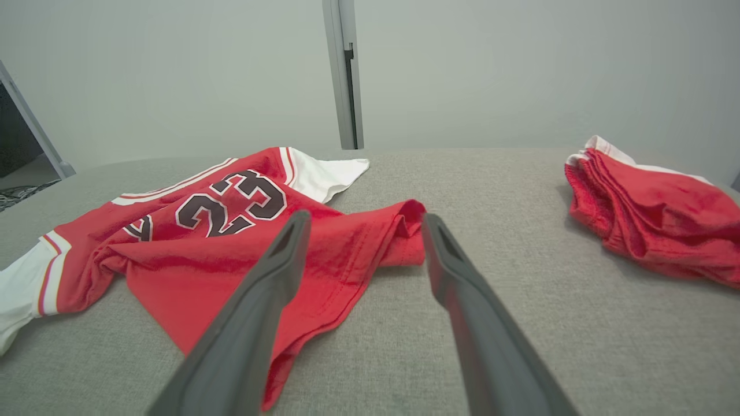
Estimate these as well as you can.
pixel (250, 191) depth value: 11 inches.
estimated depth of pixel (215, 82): 28 inches.
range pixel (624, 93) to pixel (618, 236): 24 inches.
